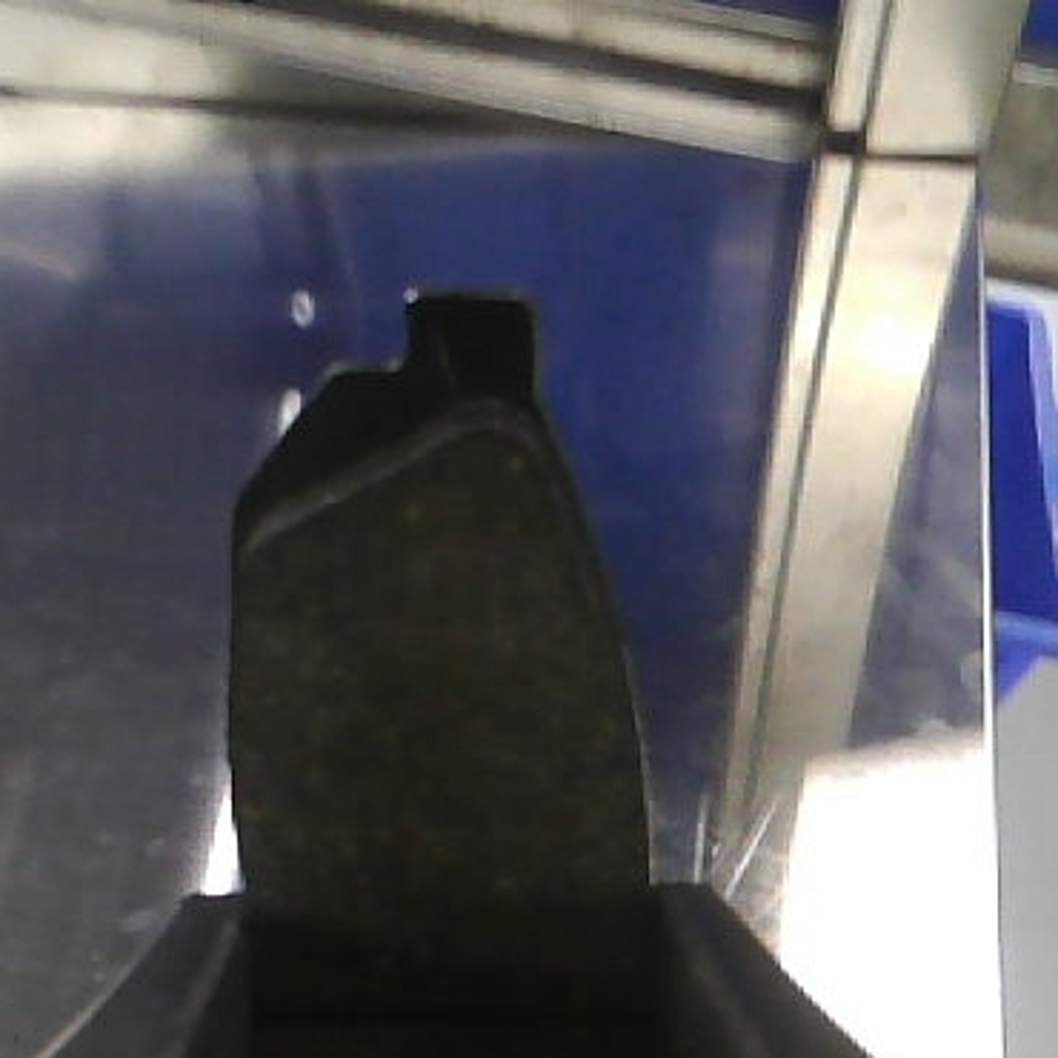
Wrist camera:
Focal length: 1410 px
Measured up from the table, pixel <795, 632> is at zero centimetres.
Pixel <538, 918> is twenty-three centimetres above the table.
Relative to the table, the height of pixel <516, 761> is twenty-four centimetres.
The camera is thirty-three centimetres above the table.
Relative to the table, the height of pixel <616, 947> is twenty-three centimetres.
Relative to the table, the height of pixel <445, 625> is twenty-five centimetres.
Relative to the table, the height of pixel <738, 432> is zero centimetres.
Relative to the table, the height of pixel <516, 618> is twenty-five centimetres.
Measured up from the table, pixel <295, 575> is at twenty-five centimetres.
